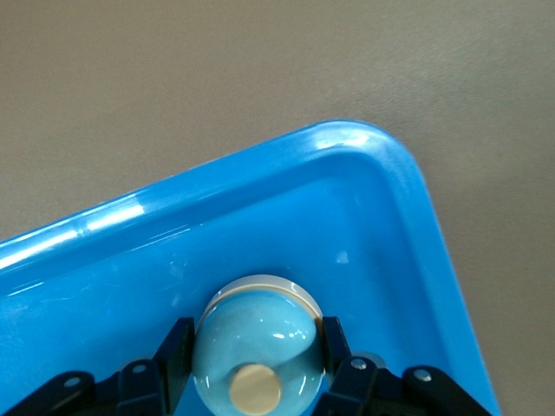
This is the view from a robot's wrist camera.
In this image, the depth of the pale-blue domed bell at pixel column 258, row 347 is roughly 5.1 inches.
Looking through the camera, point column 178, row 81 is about 6.7 inches away.
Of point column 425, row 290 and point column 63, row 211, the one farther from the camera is point column 63, row 211.
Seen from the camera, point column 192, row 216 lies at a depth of 6.3 inches.
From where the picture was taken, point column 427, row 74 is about 6.6 inches away.
